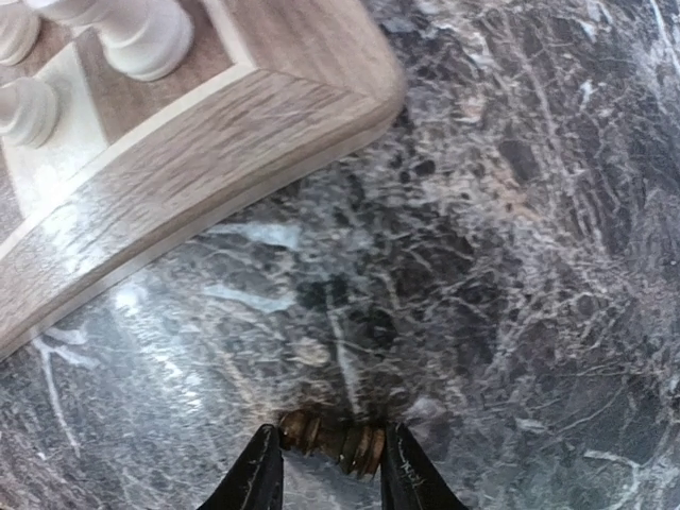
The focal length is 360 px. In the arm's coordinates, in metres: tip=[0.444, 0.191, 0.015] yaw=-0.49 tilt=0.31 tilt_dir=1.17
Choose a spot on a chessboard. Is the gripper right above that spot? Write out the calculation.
Chessboard: at (284, 85)
Spot straight below the gripper: (331, 440)
Gap right in the picture: about -0.007 m
Gap up in the picture: about 0.086 m
Picture right, in the arm's axes = (cos(yaw), sin(yaw)) = (cos(-0.49), sin(-0.49)) = (0.882, -0.471)
Picture up, in the arm's axes = (-sin(yaw), cos(yaw)) = (0.471, 0.882)
Move = gap right * picture right + gap up * picture up = -0.007 * (0.882, -0.471) + 0.086 * (0.471, 0.882) = (0.034, 0.079) m
Goal = tip + move = (0.444, 0.191) + (0.034, 0.079) = (0.478, 0.270) m
Length of the move = sqrt(0.034^2 + 0.079^2) = 0.086 m
Lined up (within 0.02 m)? 0.086 >= 0.02, so no
